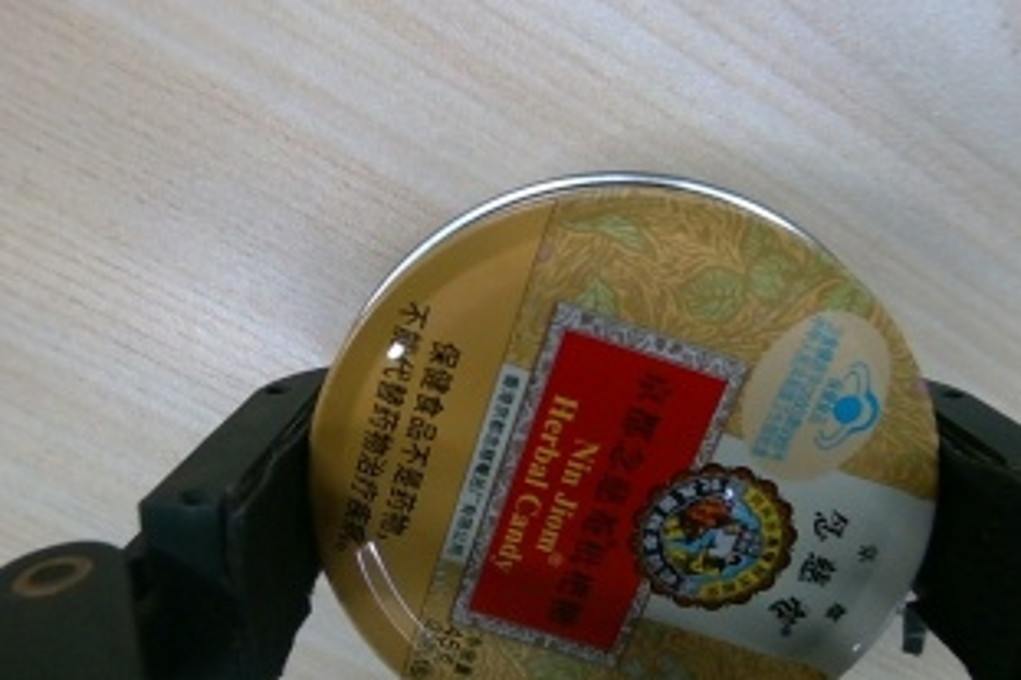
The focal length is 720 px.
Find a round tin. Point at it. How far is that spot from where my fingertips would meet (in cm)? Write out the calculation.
Where the fingertips would meet: pixel (593, 405), depth ≈ 11.2 cm
Round tin: pixel (622, 431), depth ≈ 6.8 cm
Ahead = object depth - fingertip depth = 6.8 - 11.2 = -4.4 cm
Right of the fingertips ≈ -0.1 cm
Down from the fingertips ≈ 0.0 cm
Distance = √(ahead² + right² + down²) = √((-4.4)² + (-0.1)² + 0.0²) = 4.4 cm
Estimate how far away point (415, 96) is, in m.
0.103
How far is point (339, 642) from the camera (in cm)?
12.8
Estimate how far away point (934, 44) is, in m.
0.099
